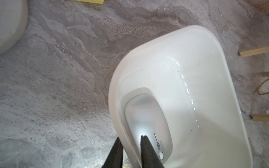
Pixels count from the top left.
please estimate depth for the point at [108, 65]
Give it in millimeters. Roughly 139 millimeters from the viewpoint.
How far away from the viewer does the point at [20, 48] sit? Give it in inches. That's 4.2 inches.
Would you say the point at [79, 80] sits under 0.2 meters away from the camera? Yes
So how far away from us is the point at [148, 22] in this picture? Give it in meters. Estimated at 0.162 meters.
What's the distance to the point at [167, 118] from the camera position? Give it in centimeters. Roughly 16.8 centimeters from the viewpoint.
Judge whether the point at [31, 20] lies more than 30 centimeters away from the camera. No
